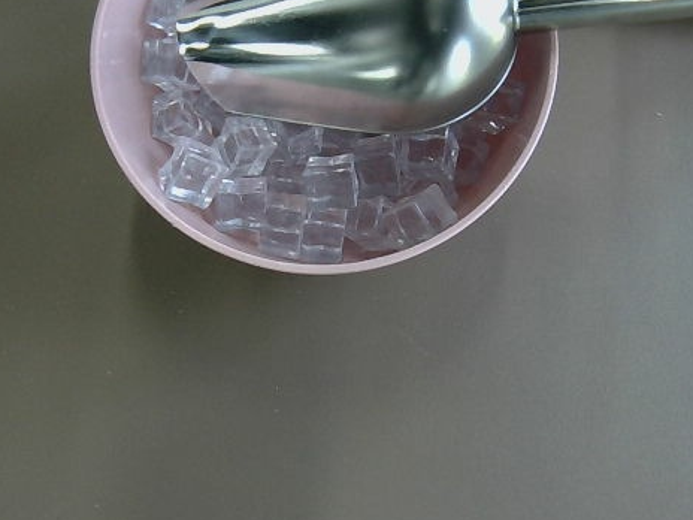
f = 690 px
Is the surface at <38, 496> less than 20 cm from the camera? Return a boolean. False
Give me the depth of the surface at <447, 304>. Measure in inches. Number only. 14.6
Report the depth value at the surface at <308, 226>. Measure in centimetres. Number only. 33.2
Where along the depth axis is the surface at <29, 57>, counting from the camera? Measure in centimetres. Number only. 40.7
